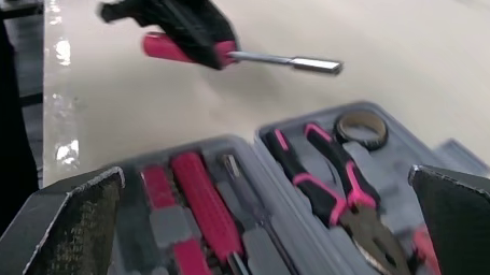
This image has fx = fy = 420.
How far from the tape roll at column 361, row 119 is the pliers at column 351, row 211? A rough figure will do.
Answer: approx. 102 mm
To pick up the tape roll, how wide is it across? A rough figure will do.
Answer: approx. 42 mm
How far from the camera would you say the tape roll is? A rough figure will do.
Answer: approx. 349 mm
